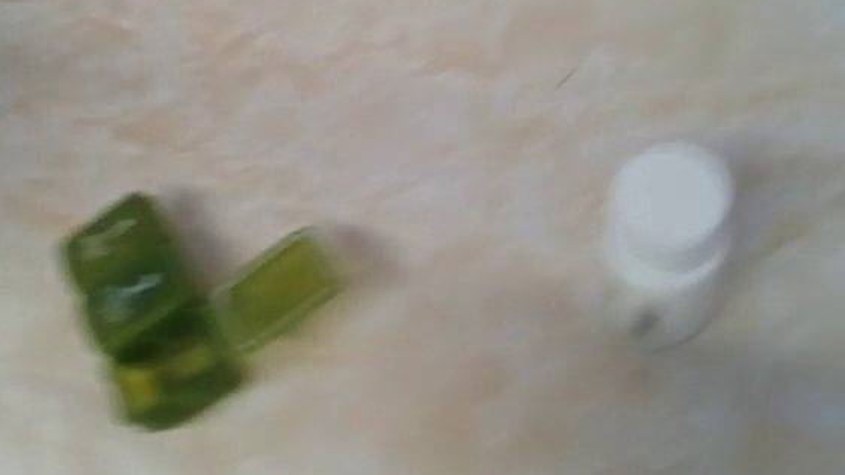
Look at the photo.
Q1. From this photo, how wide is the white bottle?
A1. 3.2cm

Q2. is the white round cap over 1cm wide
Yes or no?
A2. yes

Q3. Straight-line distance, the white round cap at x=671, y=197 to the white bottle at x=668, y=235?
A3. 1.0cm

